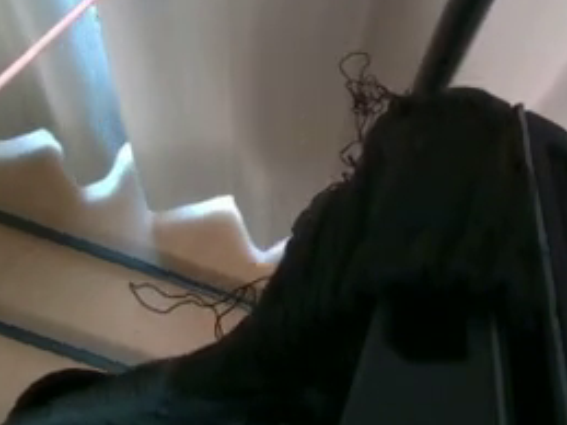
distance camera the surface at x=22, y=90
Answer in centimeters. Leave out the unit.
Answer:
119.3
Can you measure the surface at x=143, y=174 to the surface at x=55, y=193, in centimeters? Leave out the unit.
Answer:
26.1
How far apart are the surface at x=7, y=108 and the surface at x=145, y=9 in real space, point to point, in centimeters? Leave out the unit.
Answer:
56.1
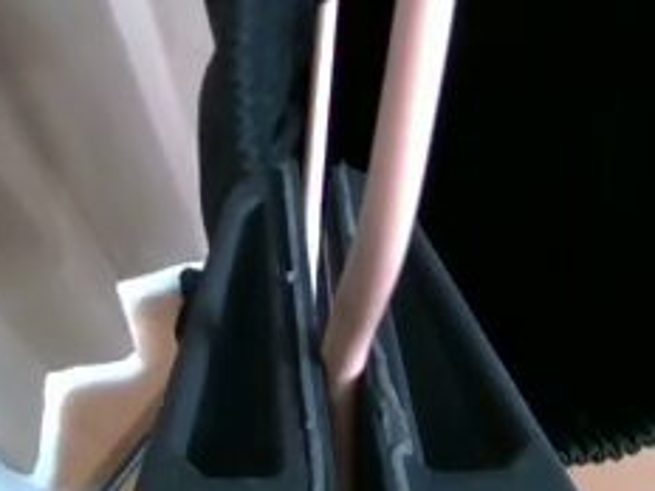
distance camera the surface at x=60, y=246
Answer in centimeters. Leave out the unit.
Answer:
102.6
Can you measure the surface at x=114, y=283 to the surface at x=131, y=97, in centimeters? Leave out the unit.
Answer:
31.6
How far apart are the surface at x=60, y=43 and the surface at x=60, y=246 in real space, point to point, in centimeters? Leave out the unit.
Answer:
25.2
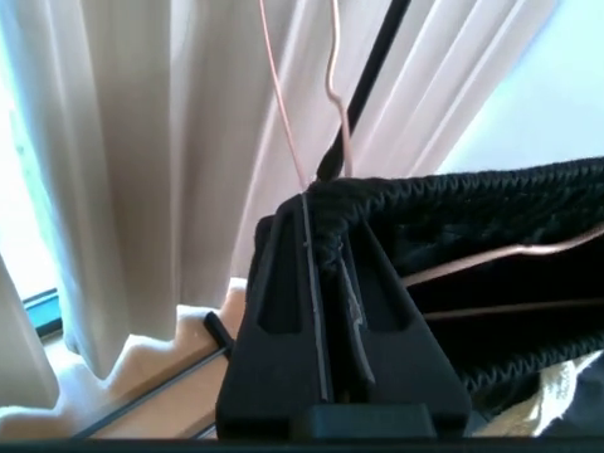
distance camera the surface at x=14, y=66
Answer in centimeters. Leave out the unit.
Answer:
42.9
Can you measure the surface at x=458, y=135 to the surface at x=375, y=62, in centimeters? Leave out the unit.
Answer:
76.3
How far apart are the surface at x=88, y=47 and the surface at x=14, y=66 in real space, point to point, in centimeters? Leave out the unit.
Answer:
9.6
